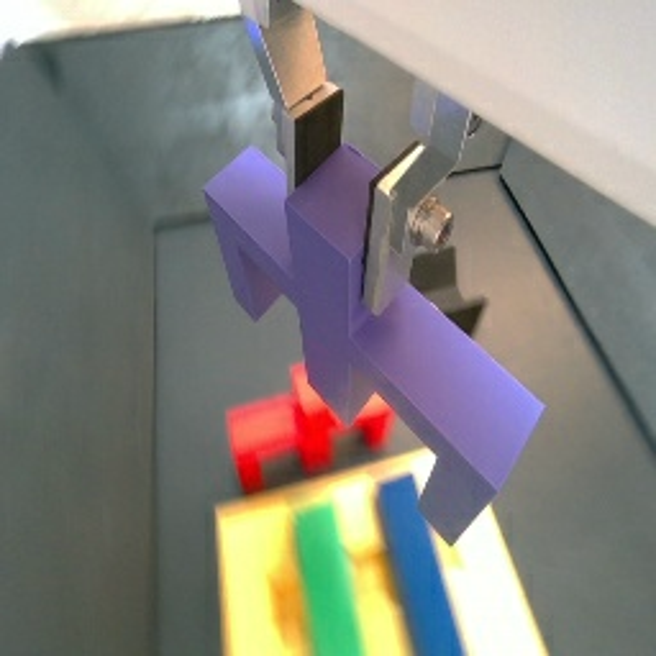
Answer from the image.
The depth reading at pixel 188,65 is 56.2cm.
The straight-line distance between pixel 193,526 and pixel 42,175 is 34.3cm.
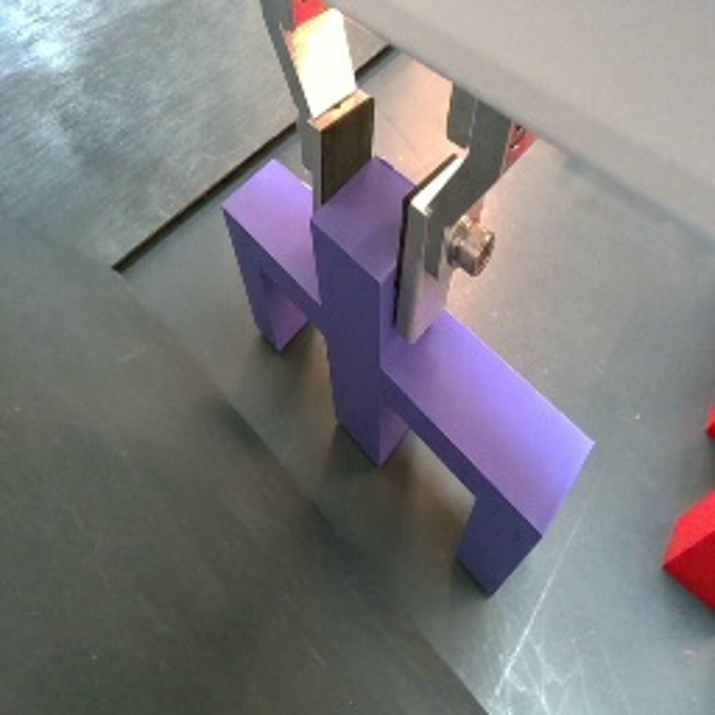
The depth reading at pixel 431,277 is 13.7cm.
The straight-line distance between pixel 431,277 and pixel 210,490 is 9.8cm.
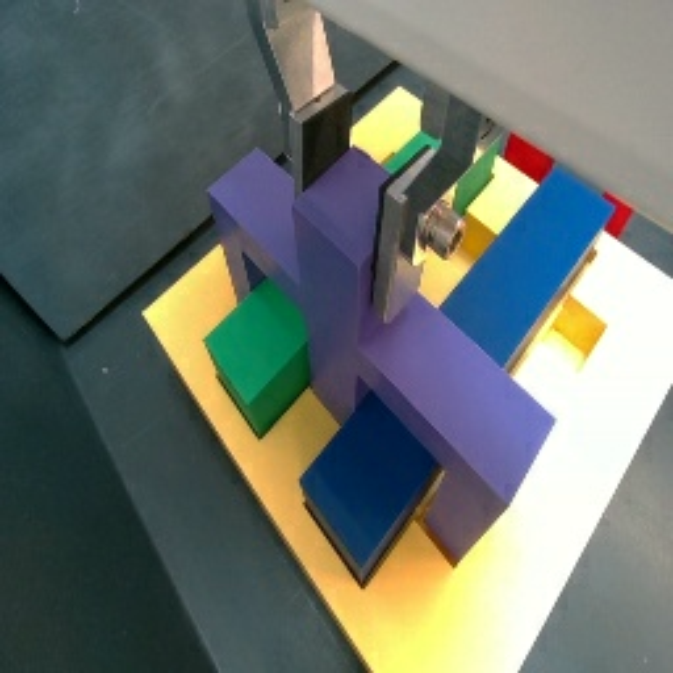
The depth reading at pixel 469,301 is 20.3cm.
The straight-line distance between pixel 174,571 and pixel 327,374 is 13.4cm.
